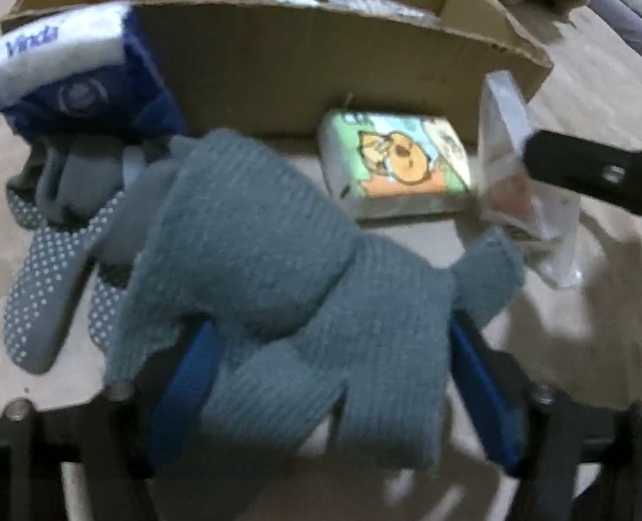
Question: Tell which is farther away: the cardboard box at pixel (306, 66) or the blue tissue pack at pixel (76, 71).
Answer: The cardboard box.

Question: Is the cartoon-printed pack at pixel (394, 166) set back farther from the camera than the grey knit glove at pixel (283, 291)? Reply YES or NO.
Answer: YES.

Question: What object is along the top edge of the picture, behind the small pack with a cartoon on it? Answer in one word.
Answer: Box

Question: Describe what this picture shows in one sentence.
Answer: A gripper with two fingers is around a grey knit glove, with another dotted glove, a Vinda pack, a cartoon-printed pack, a clear plastic packet and a cardboard box nearby.

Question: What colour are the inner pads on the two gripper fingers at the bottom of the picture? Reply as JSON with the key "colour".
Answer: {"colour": "blue"}

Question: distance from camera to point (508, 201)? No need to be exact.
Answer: About 146 millimeters.

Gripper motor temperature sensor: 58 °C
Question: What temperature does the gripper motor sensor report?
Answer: 58 °C

